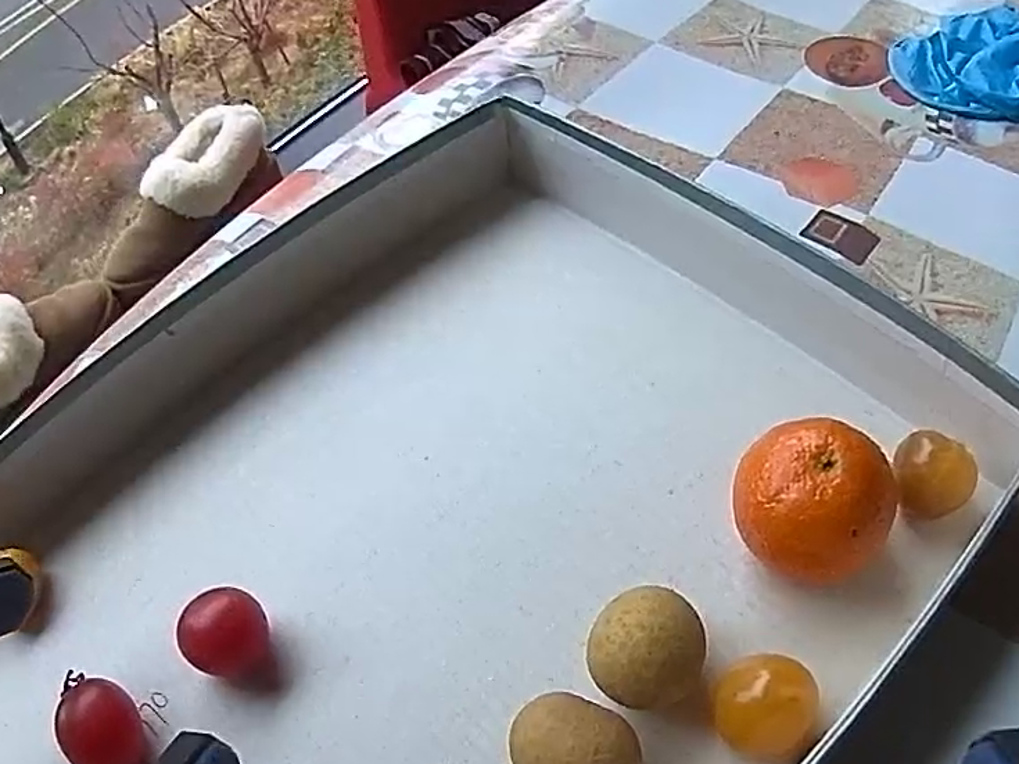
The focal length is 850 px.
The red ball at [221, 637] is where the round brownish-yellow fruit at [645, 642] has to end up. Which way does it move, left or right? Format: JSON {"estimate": "left"}
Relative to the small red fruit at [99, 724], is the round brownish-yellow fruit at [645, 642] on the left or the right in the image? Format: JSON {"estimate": "right"}
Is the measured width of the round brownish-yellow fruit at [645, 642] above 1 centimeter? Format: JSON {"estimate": true}
